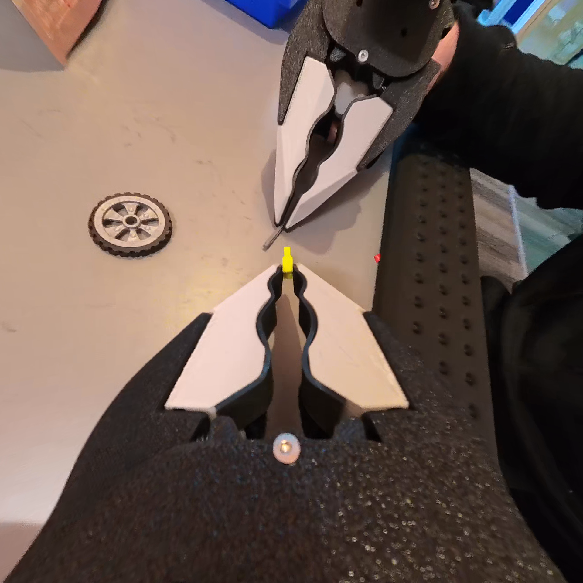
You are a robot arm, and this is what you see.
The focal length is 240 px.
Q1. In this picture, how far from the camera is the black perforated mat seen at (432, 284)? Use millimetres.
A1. approximately 200 millimeters

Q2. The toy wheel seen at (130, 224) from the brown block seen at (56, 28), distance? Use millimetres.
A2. approximately 170 millimeters

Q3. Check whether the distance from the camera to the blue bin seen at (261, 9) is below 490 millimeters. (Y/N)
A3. Y

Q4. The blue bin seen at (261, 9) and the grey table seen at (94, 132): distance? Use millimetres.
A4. approximately 263 millimeters

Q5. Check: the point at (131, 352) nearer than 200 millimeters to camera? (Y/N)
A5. Y

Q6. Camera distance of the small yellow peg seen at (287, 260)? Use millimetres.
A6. approximately 142 millimeters

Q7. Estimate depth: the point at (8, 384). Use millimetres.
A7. approximately 115 millimeters

